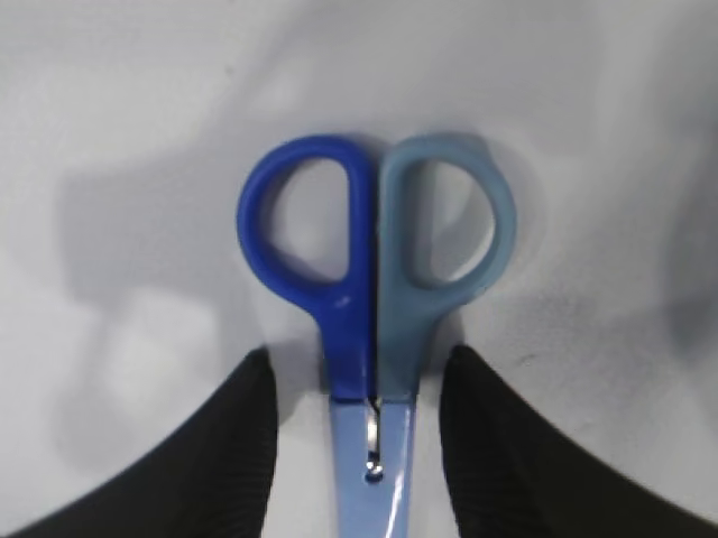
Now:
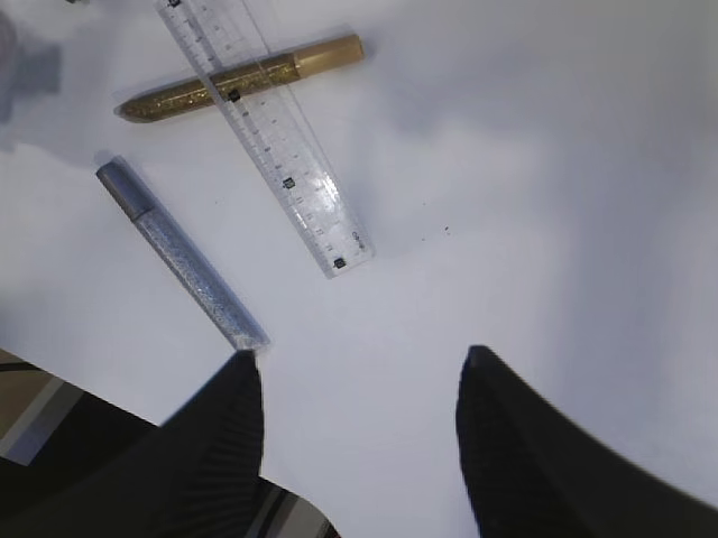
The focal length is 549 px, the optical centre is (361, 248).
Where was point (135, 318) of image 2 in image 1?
out of view
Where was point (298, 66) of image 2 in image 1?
out of view
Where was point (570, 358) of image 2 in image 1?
out of view
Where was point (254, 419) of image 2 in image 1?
on the gripper
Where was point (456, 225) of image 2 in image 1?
out of view
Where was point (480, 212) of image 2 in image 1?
out of view
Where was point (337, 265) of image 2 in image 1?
out of view
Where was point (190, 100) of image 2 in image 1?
out of view
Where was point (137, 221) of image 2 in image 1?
out of view
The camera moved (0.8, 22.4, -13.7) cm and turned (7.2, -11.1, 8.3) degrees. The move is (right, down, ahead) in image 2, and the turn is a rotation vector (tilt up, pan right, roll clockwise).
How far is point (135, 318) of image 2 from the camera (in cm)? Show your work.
In image 1: out of view, so can't triangulate
Depth by eye ~ 32.2 cm
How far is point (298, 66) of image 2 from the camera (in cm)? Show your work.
In image 1: out of view, so can't triangulate
Depth by eye ~ 26.6 cm
